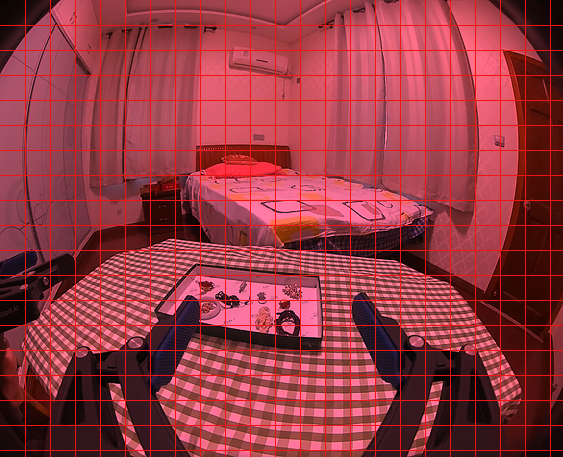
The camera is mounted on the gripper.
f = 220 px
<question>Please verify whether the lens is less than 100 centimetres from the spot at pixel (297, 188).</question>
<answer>No.</answer>
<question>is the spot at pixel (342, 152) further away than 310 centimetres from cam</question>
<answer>No.</answer>
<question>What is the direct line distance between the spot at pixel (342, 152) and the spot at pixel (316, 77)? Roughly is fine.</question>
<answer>123 centimetres.</answer>
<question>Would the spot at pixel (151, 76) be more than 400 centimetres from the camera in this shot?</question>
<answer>No.</answer>
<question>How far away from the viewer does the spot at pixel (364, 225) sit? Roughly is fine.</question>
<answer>104 centimetres.</answer>
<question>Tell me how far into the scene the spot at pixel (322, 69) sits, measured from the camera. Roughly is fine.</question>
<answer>205 centimetres.</answer>
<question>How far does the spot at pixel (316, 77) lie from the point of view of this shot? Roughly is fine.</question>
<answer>220 centimetres.</answer>
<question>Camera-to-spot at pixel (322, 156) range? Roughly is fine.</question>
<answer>249 centimetres.</answer>
